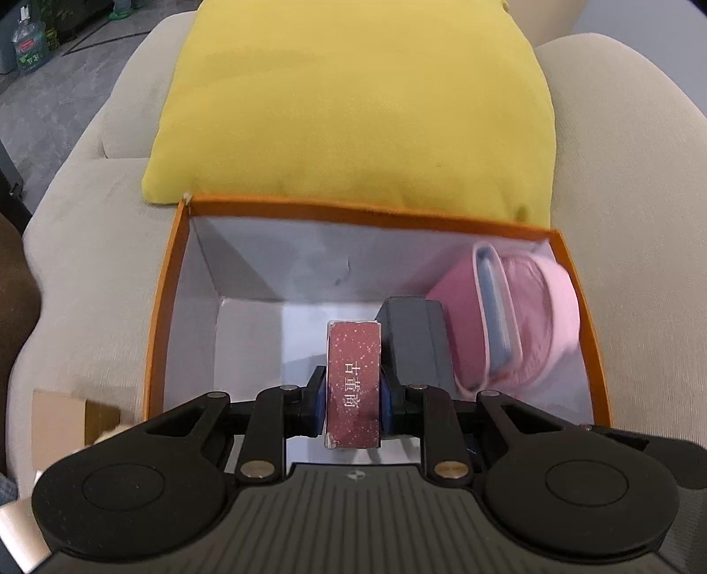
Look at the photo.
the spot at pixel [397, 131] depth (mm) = 240
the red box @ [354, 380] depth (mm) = 137
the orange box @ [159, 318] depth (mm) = 110
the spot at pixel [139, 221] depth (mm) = 257
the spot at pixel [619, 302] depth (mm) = 259
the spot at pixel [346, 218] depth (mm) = 160
